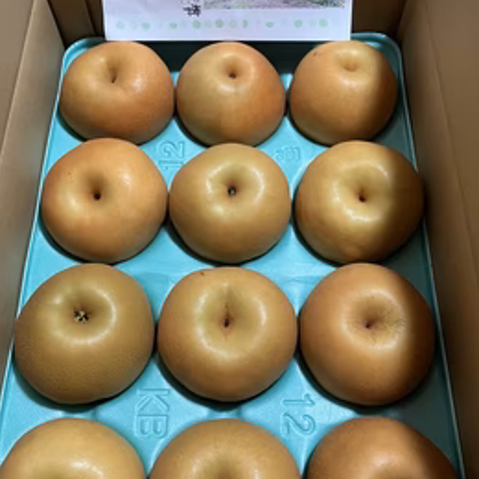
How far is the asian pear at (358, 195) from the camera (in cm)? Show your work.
Opposite edges: (294, 203), (423, 203)
True size ≈ 9.7 cm
Size in pixels = 423 - 294 = 129 px
Focal length ≈ 600 px
Depth = focal length × true size / size in pixels = 600 × 9.7 / 129 = 45.1 cm
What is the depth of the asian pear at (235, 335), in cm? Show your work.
Opposite edges: (157, 334), (297, 334)
True size ≈ 9.5 cm
Size in pixels = 297 - 157 = 140 px
Depth = focal length × true size / size in pixels = 600 × 9.5 / 140 = 40.7 cm
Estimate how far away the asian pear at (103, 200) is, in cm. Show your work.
Opposite edges: (40, 200), (166, 200)
True size ≈ 9.8 cm
Size in pixels = 166 - 40 = 126 px
Depth = focal length × true size / size in pixels = 600 × 9.8 / 126 = 46.7 cm
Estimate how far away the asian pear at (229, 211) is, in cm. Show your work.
Opposite edges: (168, 203), (291, 203)
True size ≈ 9.6 cm
Size in pixels = 291 - 168 = 123 px
Depth = focal length × true size / size in pixels = 600 × 9.6 / 123 = 46.8 cm
